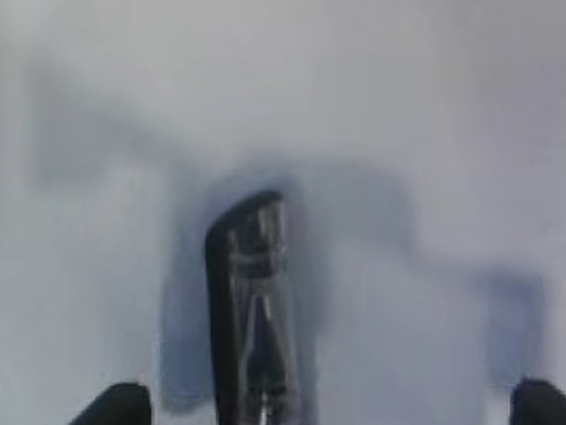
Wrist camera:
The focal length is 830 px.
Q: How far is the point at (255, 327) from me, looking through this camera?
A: 0.123 meters
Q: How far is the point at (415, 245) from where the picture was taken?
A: 0.125 meters
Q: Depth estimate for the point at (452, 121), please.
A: 0.121 meters
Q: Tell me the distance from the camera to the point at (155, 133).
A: 0.123 meters
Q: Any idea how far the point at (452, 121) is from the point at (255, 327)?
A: 0.042 meters
